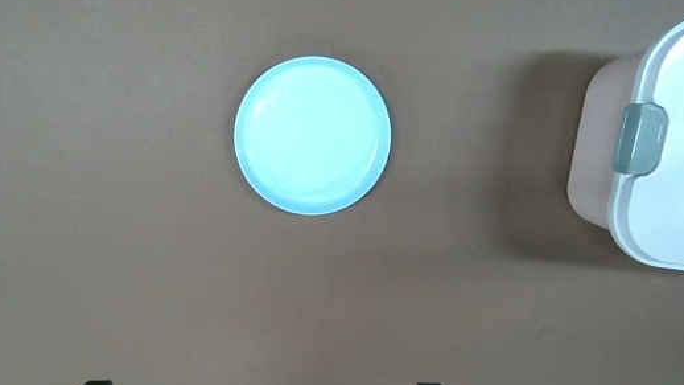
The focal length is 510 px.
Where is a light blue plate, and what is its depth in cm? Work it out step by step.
Pixel: (313, 127)
Edge pixels: (312, 57), (312, 214)
Span in the image = 214 − 57 = 157 px
True span ≈ 18.4 cm
Depth = focal length × true span ÷ span in the image = 510 × 18.4 ÷ 157 = 59.8 cm
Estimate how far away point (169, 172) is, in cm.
62.7
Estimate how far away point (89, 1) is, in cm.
59.0
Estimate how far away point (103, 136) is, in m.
0.62
